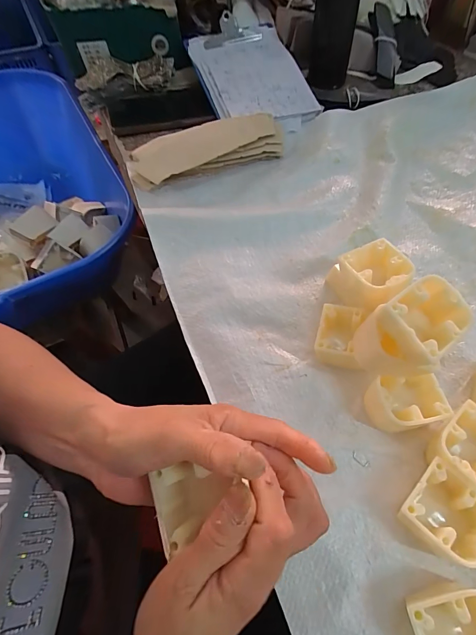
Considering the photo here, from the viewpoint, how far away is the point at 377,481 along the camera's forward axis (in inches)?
9.64

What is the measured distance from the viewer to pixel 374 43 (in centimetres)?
57.1

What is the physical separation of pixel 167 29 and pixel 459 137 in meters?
0.46

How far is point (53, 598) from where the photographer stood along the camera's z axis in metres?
0.22

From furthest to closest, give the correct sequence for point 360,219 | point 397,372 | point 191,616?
1. point 360,219
2. point 397,372
3. point 191,616

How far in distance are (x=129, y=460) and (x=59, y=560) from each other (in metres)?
0.11

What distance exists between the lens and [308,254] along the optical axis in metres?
0.36

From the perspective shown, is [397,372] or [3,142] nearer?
[397,372]

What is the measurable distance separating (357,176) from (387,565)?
1.404 feet

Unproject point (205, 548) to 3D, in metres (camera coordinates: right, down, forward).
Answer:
(-0.012, 0.111, 0.159)

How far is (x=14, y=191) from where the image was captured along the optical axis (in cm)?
82.5

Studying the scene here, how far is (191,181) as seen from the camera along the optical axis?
0.44 m

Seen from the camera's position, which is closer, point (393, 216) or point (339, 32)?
point (393, 216)

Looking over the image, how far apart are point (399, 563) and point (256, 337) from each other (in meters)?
0.21

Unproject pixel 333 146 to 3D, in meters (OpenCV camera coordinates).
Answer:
(0.141, -0.237, 0.454)

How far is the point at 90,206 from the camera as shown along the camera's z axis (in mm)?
682

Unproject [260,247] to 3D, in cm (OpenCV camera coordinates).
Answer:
(3.2, -7.8, 37.7)

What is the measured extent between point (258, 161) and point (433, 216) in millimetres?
239

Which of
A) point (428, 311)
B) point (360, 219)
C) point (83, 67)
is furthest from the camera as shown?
point (83, 67)

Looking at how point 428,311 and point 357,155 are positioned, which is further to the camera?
point 357,155

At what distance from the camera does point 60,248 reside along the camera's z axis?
551 mm

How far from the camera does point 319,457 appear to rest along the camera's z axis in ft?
0.60

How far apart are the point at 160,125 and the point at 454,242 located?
422mm
